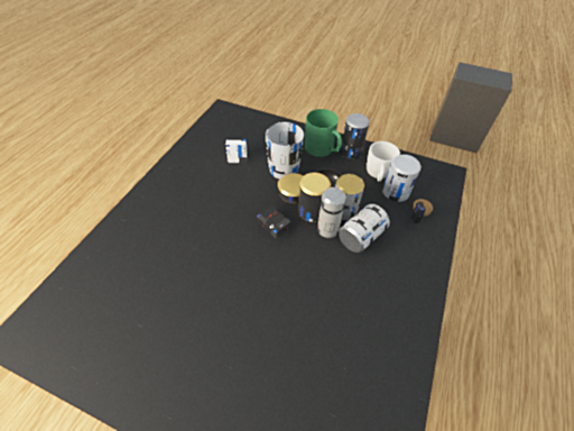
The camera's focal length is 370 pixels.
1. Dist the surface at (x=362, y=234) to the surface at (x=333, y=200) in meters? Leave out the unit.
0.11
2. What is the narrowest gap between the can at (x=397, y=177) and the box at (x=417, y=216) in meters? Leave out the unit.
0.05
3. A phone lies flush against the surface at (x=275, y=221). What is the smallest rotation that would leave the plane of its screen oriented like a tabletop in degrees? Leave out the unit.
1
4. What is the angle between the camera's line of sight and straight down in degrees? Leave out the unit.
39
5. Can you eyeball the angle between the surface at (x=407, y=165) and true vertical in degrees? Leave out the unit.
90
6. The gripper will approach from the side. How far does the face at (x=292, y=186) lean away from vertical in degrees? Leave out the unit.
90
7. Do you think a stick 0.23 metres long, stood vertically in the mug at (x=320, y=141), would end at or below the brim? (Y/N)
N
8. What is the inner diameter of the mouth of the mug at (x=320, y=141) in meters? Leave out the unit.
0.09
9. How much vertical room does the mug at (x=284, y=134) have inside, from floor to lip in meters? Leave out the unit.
0.12
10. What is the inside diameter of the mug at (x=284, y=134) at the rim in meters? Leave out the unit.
0.09
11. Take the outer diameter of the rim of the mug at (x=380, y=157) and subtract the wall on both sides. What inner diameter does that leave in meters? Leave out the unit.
0.08
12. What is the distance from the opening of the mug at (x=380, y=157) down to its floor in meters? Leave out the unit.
0.07
